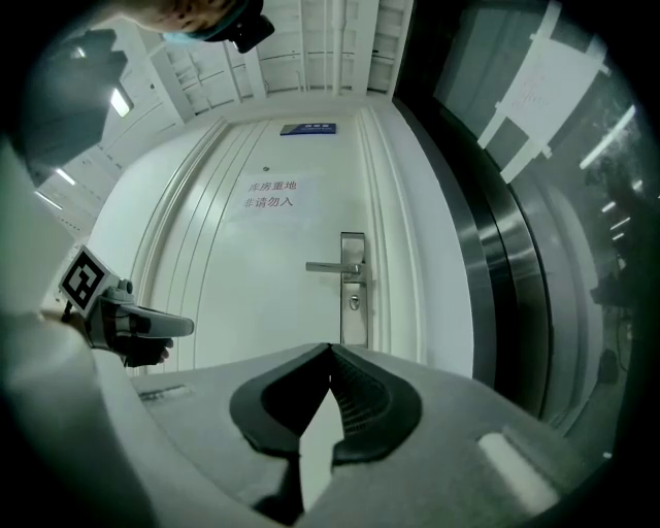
the spot at pixel (x=300, y=231) z-depth: 17.8 inches
foreground pick, the spot at pixel (x=291, y=372) vs the spot at pixel (x=459, y=194): The spot at pixel (x=291, y=372)
depth reading for the spot at pixel (x=252, y=349): 13.9 inches
the spot at pixel (x=288, y=302) z-depth: 15.4 inches
depth of the spot at pixel (x=369, y=137): 21.8 inches
measured distance the spot at pixel (x=288, y=302) to the spot at pixel (x=369, y=137): 28.4 inches
the spot at pixel (x=459, y=194) distance from the spot at pixel (x=436, y=344): 18.7 inches
